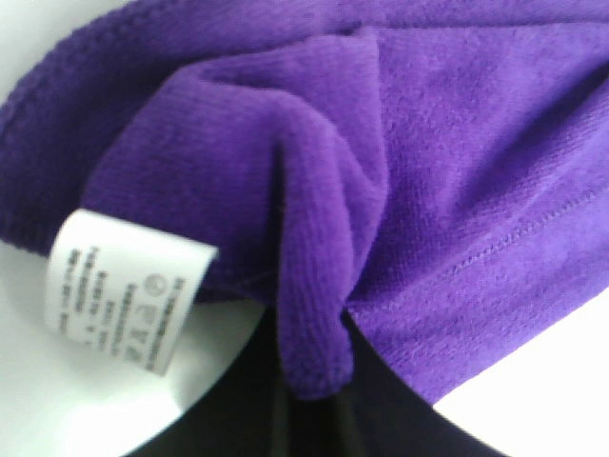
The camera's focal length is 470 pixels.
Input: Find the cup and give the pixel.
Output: I don't see any cup in this image.
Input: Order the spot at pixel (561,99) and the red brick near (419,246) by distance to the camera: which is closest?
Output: I can't find the red brick in this picture.
Input: What distance is there between the spot at pixel (437,274) and the white care tag near (125,290)?
Output: Best guess: 9.2cm.
Input: Depth to the spot at pixel (376,424), please.
Output: About 6.7cm from the camera.
Input: More than 20cm between the camera and the spot at pixel (139,382)? True or false?
Output: False.
